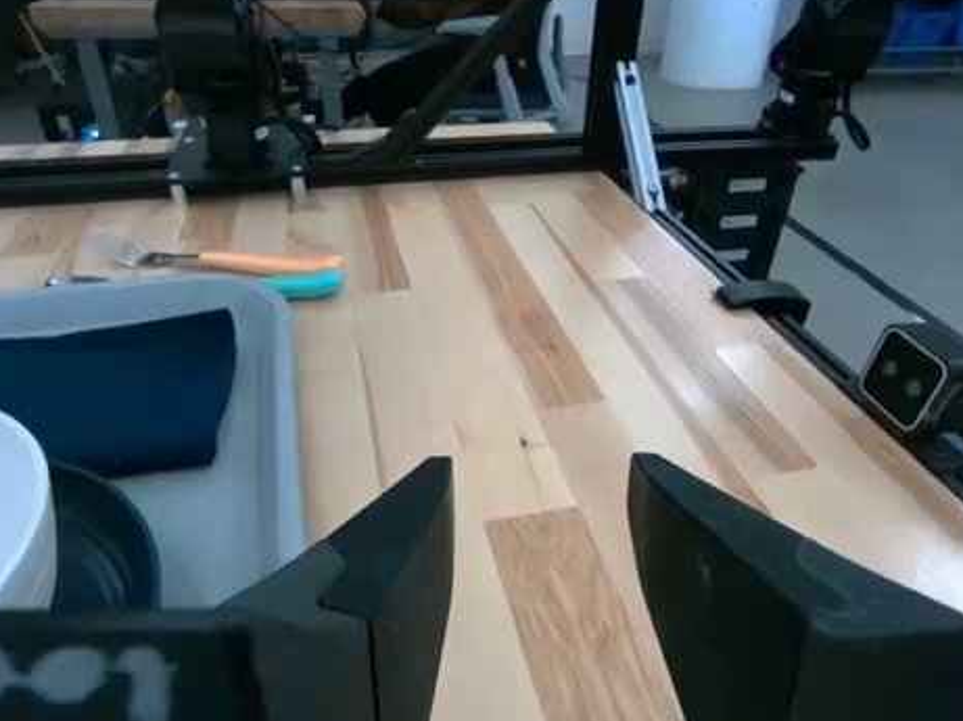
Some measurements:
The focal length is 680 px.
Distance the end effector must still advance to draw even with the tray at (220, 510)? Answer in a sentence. The tray at (220, 510) lies ahead of the gripper tips, along the gripper axis, by 17.4 cm.
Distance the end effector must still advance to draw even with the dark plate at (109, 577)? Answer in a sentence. The dark plate at (109, 577) lies ahead of the gripper tips, along the gripper axis, by 12.3 cm.
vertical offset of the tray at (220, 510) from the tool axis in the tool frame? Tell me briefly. The gripper should go 11.3 cm down.
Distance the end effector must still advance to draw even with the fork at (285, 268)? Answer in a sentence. The fork at (285, 268) lies ahead of the gripper tips, along the gripper axis, by 39.7 cm.
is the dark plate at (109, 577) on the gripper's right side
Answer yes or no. No.
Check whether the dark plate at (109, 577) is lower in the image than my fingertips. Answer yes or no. Yes.
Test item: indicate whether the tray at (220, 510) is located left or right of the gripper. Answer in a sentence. Aligning the TCP with the tray at (220, 510) requires a shift to the left.
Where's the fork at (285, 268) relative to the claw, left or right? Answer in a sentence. Aligning the TCP with the fork at (285, 268) requires a shift to the left.
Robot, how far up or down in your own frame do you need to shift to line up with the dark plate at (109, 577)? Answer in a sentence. In the wrist camera image, the vertical offset of the dark plate at (109, 577) from the gripper's pointing line is 11.3 cm down.
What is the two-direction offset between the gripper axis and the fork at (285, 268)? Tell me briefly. You'd move 16.1 cm left and 4.6 cm down.
